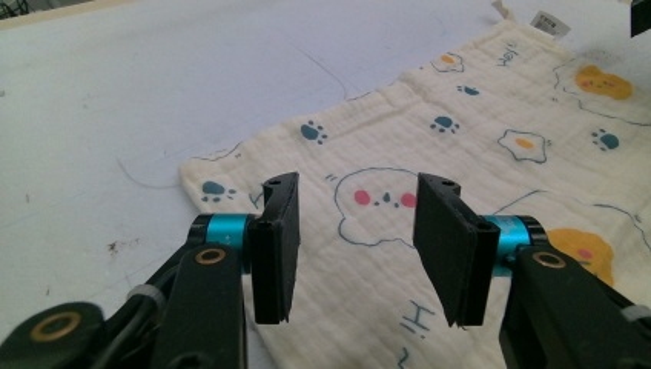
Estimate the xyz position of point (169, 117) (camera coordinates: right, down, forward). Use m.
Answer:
(-0.093, -0.040, 0.200)

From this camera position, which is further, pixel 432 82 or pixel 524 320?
pixel 432 82

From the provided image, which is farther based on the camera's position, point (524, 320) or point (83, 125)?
point (83, 125)

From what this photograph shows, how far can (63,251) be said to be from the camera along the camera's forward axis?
0.467ft

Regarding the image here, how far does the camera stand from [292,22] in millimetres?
283

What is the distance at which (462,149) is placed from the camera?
19.2 centimetres

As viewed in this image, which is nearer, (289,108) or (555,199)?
(555,199)

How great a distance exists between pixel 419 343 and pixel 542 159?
0.134 meters

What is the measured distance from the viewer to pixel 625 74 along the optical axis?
0.838ft

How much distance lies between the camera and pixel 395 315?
129mm

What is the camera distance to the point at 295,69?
9.32 inches

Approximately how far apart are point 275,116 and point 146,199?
0.283 ft

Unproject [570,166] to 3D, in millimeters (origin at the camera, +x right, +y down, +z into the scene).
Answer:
(140, -9, 188)

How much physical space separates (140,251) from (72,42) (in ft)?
0.686

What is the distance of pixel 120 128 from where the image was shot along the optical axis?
0.192 m

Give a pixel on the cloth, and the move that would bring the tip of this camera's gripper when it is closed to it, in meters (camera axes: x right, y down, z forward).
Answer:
(492,154), offset (0.086, -0.023, 0.078)

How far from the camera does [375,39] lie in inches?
10.62

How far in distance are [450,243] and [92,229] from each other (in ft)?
0.500
